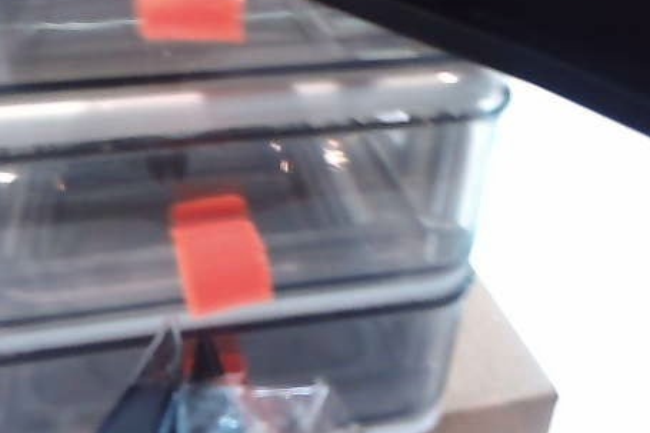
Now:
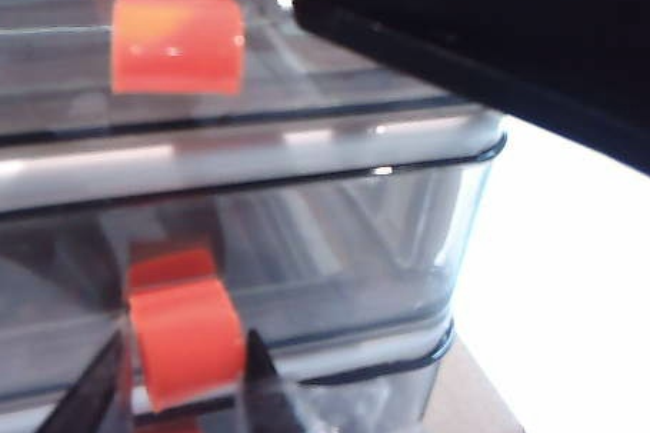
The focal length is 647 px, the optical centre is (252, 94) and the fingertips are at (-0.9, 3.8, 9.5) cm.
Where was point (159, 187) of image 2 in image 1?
[193, 128]
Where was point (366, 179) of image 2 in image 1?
[389, 139]
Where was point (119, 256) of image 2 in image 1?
[167, 197]
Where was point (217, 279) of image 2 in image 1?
[249, 217]
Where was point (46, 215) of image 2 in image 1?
[105, 153]
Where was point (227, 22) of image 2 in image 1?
out of view
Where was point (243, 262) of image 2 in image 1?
[284, 212]
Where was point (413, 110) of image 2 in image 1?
[413, 67]
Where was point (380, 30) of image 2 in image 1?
out of view
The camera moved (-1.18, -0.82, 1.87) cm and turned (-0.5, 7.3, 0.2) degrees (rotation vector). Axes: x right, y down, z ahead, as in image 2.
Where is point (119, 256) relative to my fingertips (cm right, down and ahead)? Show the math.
In image 1: (167, 197)
Lens distortion: small
With the camera's turn undone = (167, 197) rotated by (0.5, -7.3, -0.2) degrees = (82, 194)
Shift in y = 194 - 256 = -62 px
Pixels from centre = 194 - 94 = 100 px
Depth = (focal length × move down - pixels from centre × move ahead) / shift = (647 × (-0.82) - 100 × 1.87) / (-62) = (-530.54 - 187) / (-62) = -717.54 / (-62) = 11.6 cm
Right of the camera = (x - centre x) × depth / focal length = (119 - 252) × 11.6 / 647 = -2.4 cm
Down from the camera = (y - centre y) × depth / focal length = (256 - 94) × 11.6 / 647 = 2.9 cm
From the fingertips = (right, down, depth) - fingertips = (-2.4, 2.9, 11.6) - (-0.9, 3.8, 9.5) = (-1.5, -0.9, 2.1) cm
Would closing now pinch that exact spot? no
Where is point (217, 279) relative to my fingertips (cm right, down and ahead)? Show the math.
In image 1: (249, 217)
Lens distortion: small
With the camera's turn undone = (249, 217) rotated by (0.5, -7.3, -0.2) degrees = (167, 212)
Shift in y = 212 - 279 = -67 px
Pixels from centre = 212 - 94 = 118 px
Depth = (focal length × move down - pixels from centre × move ahead) / shift = (647 × (-0.82) - 118 × 1.87) / (-67) = (-530.54 - 220.66) / (-67) = -751.2 / (-67) = 11.2 cm
Right of the camera = (x - centre x) × depth / focal length = (217 - 252) × 11.2 / 647 = -0.6 cm
Down from the camera = (y - centre y) × depth / focal length = (279 - 94) × 11.2 / 647 = 3.2 cm
From the fingertips = (right, down, depth) - fingertips = (-0.6, 3.2, 11.2) - (-0.9, 3.8, 9.5) = (0.3, -0.6, 1.7) cm
Would closing now pinch that exact spot? no
